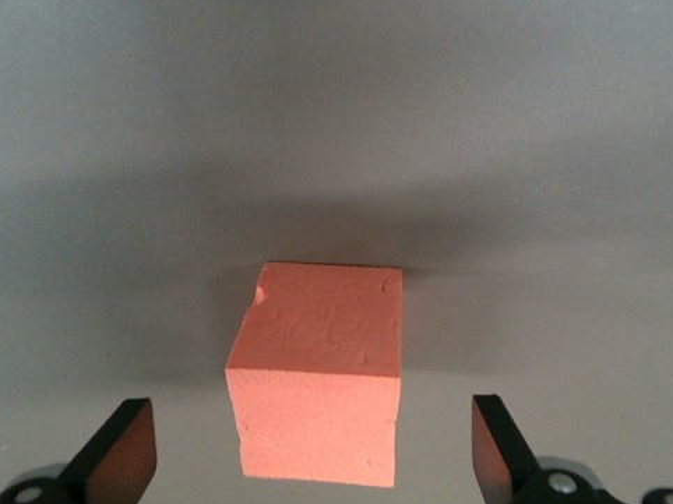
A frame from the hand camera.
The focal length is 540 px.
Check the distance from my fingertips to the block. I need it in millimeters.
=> roughly 25 millimetres
